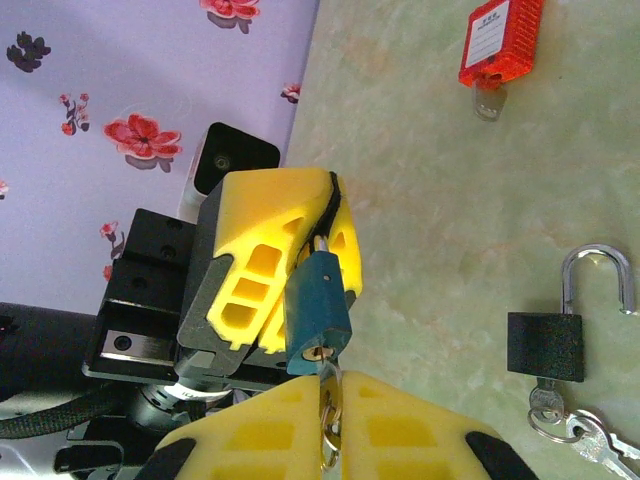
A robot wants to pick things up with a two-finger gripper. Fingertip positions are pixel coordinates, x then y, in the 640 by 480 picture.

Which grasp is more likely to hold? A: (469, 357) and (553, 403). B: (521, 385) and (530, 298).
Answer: B

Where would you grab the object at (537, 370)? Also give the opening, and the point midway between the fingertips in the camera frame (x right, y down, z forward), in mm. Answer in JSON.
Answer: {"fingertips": [[502, 314], [611, 318]], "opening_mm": 53, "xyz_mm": [105, 35, 179]}

